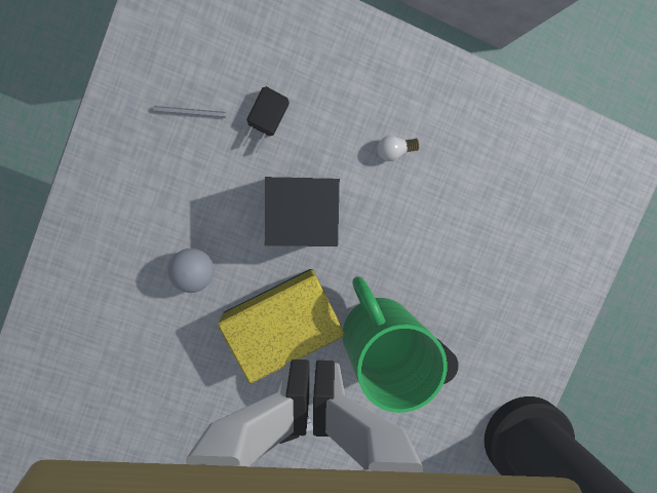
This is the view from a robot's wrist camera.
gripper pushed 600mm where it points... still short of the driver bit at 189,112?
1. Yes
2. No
2

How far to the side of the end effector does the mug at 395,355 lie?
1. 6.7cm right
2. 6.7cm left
1

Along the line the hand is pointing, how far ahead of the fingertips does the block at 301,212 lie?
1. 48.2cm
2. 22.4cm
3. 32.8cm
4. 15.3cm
2

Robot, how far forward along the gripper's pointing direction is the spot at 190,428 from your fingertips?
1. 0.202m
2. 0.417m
1

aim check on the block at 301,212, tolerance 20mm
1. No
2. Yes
1

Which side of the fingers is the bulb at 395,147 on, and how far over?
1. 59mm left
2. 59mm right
2

